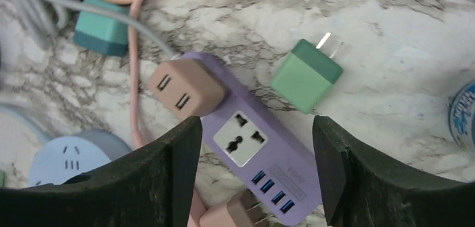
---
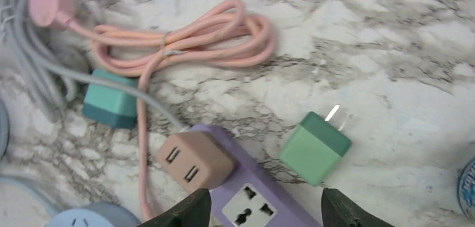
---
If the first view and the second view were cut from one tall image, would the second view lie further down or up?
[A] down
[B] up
B
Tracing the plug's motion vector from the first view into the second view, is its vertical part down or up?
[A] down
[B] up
A
